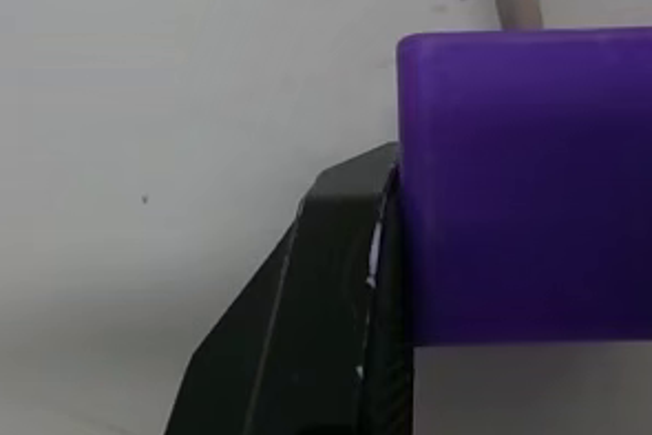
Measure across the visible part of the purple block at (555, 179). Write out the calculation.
Physical size ~ 2.8 cm
Edge pixels: (551, 29), (560, 340)
Size in the image = sqrt((560 - 551)**2 + (340 - 29)**2) = 311 px
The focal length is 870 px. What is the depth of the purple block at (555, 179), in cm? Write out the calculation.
Distance from the camera = focal length * physical size / size in the image = 870 * 2.8 / 311 = 7.8 cm
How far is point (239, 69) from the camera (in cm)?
10.8
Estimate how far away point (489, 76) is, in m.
0.081
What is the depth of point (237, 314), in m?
0.068
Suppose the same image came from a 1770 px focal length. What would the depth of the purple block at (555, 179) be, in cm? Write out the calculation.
Distance from the camera = focal length * physical size / size in the image = 1770 * 2.8 / 311 = 15.9 cm
